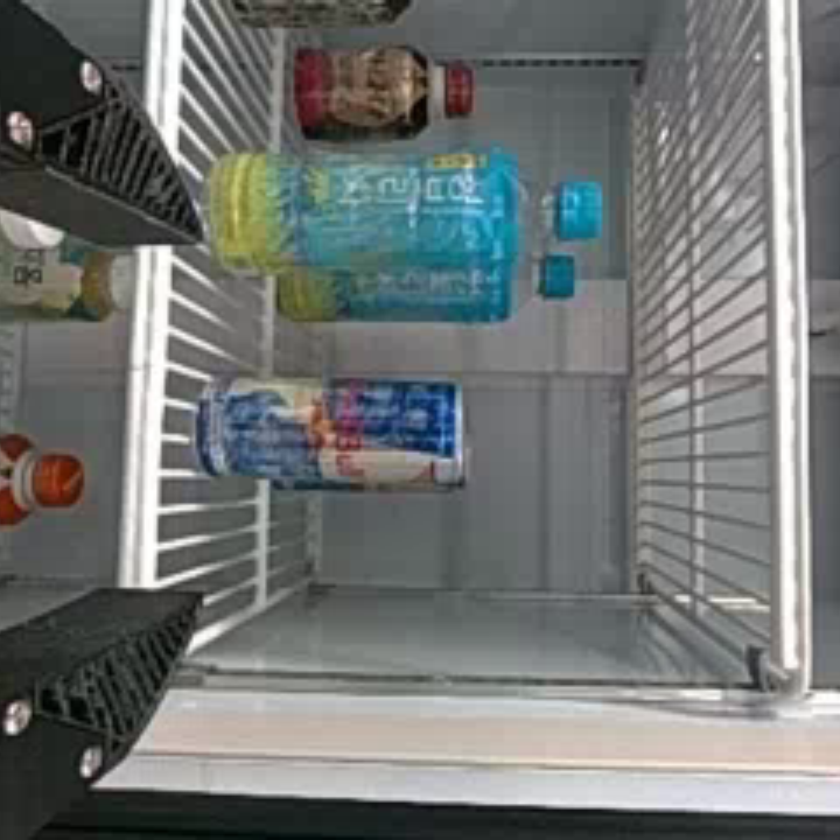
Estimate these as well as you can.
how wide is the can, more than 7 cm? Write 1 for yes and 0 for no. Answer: 0
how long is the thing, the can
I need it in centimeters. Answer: 13.4 cm.
